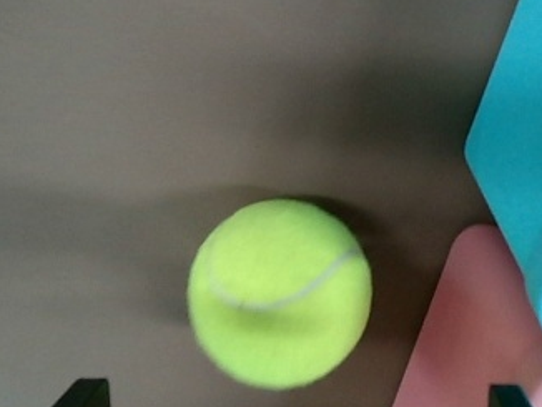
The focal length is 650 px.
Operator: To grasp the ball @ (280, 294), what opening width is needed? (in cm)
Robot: ~6cm.
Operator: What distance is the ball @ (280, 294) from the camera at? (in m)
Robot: ~0.21m.
